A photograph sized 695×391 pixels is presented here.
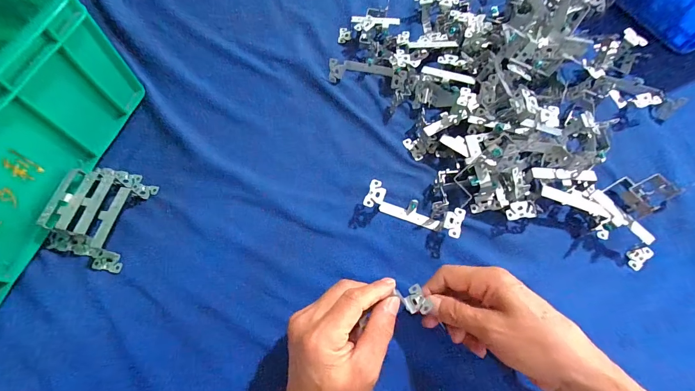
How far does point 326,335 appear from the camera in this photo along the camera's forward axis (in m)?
0.240

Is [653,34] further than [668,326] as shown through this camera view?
Yes

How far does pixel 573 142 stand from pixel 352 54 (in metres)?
0.316

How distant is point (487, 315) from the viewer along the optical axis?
26.4 cm

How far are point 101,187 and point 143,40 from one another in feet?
0.849

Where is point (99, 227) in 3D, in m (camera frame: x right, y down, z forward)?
(-0.264, 0.034, 0.348)

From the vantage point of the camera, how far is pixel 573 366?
9.12 inches

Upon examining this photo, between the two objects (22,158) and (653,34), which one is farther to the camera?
(653,34)

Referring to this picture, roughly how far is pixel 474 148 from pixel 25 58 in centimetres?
46.0

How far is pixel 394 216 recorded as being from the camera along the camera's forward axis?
38.0 centimetres

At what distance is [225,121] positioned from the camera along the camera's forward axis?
1.429 feet

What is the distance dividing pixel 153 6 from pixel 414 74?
0.430 meters

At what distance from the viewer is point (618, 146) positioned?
16.27 inches

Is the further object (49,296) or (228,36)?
(228,36)

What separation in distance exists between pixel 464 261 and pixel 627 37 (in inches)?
15.40

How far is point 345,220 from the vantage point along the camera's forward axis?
37.7cm

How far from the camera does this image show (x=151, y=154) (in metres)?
0.418

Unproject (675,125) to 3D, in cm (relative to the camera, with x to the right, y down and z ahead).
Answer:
(42.3, -9.0, 42.0)

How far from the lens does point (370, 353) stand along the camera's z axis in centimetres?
25.1

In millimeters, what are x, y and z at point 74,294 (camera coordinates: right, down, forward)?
(-285, 103, 341)

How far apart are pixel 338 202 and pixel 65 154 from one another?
0.317 m
